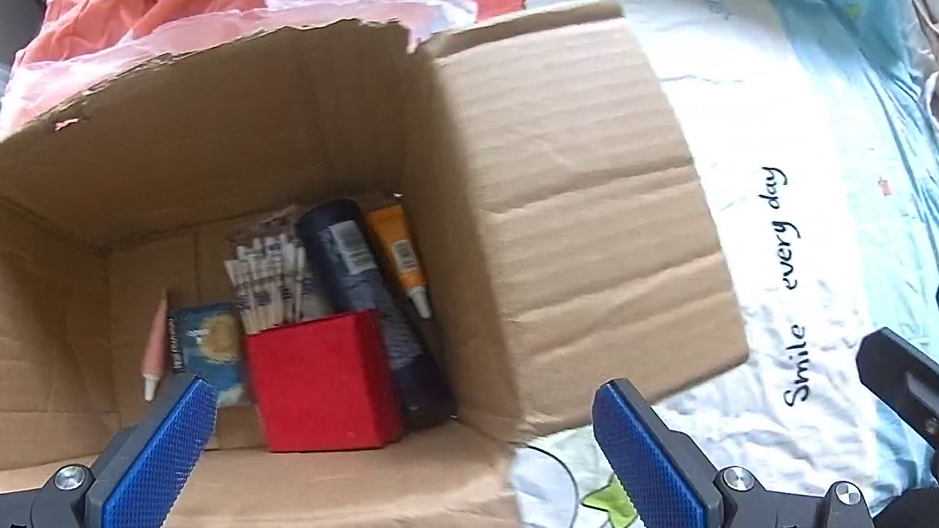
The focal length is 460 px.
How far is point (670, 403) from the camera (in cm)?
26.6
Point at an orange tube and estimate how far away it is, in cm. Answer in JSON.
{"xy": [389, 225], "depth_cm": 29.0}
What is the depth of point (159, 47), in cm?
30.5
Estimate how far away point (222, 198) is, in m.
0.275
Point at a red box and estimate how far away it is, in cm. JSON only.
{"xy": [323, 386], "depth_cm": 22.9}
